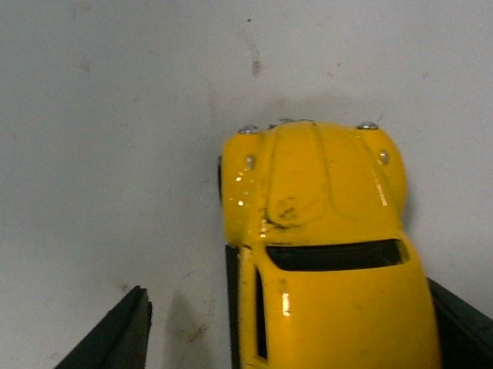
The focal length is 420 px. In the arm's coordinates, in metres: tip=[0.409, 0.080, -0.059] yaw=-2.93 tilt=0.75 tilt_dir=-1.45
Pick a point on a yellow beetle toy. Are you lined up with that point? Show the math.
Yellow beetle toy: at (333, 288)
Going straight down, the gripper lands at: (260, 291)
Gap right in the picture ≈ 0.011 m
Gap up in the picture ≈ 0.001 m
Picture right, in the arm's axes = (cos(yaw), sin(yaw)) = (cos(-2.93), sin(-2.93)) = (-0.978, -0.210)
Picture up, in the arm's axes = (-sin(yaw), cos(yaw)) = (0.210, -0.978)
Move = gap right × picture right + gap up × picture up = 0.011 × (-0.978, -0.210) + 0.001 × (0.210, -0.978) = (-0.011, -0.003) m
Target = tip + move = (0.409, 0.080) + (-0.011, -0.003) = (0.398, 0.077) m
Distance to move = √((-0.011)² + (-0.003)²) = 0.011 m
Lined up (within 0.02 m)? 0.011 < 0.02, so yes
